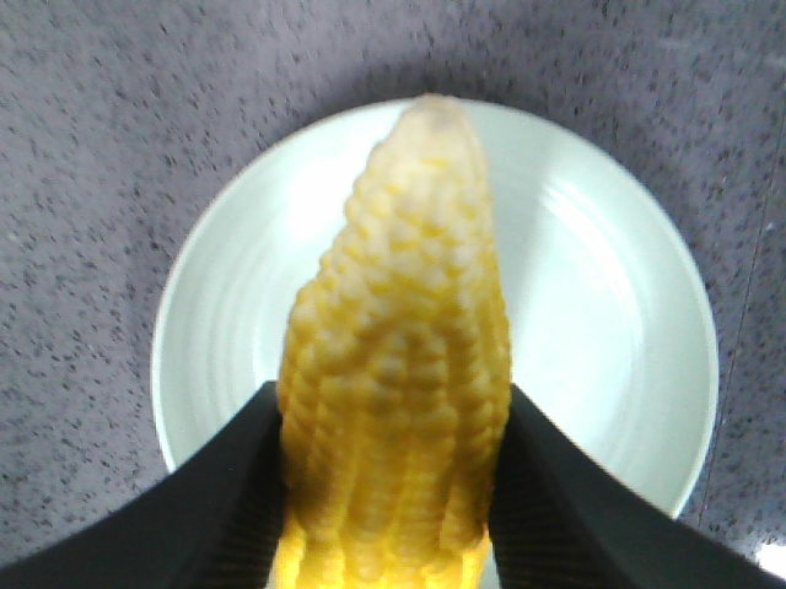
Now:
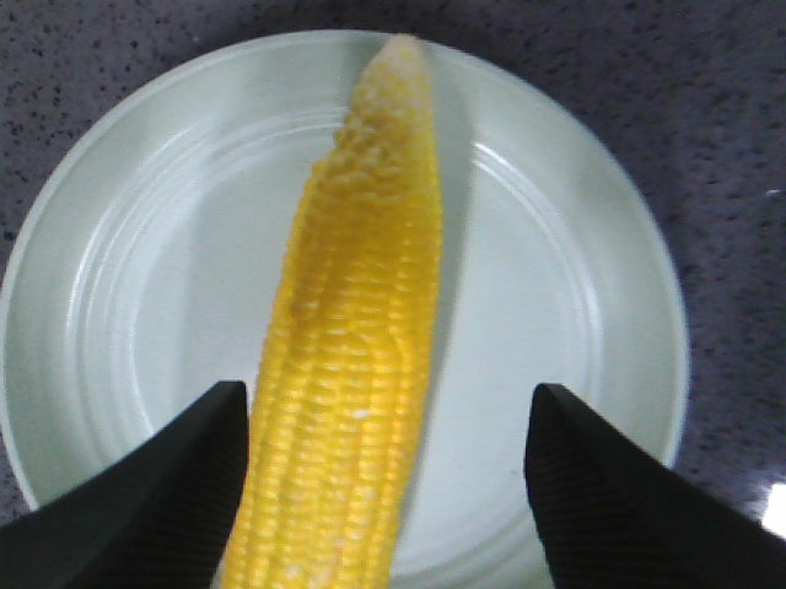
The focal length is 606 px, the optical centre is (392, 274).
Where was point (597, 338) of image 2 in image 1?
[639, 347]
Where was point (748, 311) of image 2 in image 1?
[758, 330]
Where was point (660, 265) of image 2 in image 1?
[691, 286]
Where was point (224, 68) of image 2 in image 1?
[355, 121]
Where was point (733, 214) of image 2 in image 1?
[744, 251]
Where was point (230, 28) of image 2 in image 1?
[349, 93]
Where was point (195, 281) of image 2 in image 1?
hidden
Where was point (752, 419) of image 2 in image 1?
[763, 421]
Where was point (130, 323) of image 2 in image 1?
[253, 323]
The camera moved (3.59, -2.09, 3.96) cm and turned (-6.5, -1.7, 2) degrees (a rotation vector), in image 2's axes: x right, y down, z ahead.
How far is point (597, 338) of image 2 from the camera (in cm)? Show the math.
Match in image 1: (639, 347)
Lens distortion: small
Without the rotation = (639, 347) rotated by (6.5, 1.7, -2) degrees = (660, 269)
Disparity in y = 269 - 338 = -69 px
Pixels from centre = 269 - 274 = -5 px
Depth = (focal length · move down - pixels from centre · move ahead) / disparity = (606 · (-2.09) - (-5) · 3.96) / (-69) = (-1266.54 - (-19.8)) / (-69) = -1246.74 / (-69) = 18.1 cm
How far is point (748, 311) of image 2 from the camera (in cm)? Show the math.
Match in image 1: (758, 330)
Lens distortion: small
Without the rotation = (758, 330) rotated by (6.5, 1.7, -2) degrees = (782, 248)
Disparity in y = 248 - 311 = -63 px
Pixels from centre = 248 - 274 = -26 px
Depth = (focal length · move down - pixels from centre · move ahead) / disparity = (606 · (-2.09) - (-26) · 3.96) / (-63) = (-1266.54 - (-102.96)) / (-63) = -1163.58 / (-63) = 18.5 cm
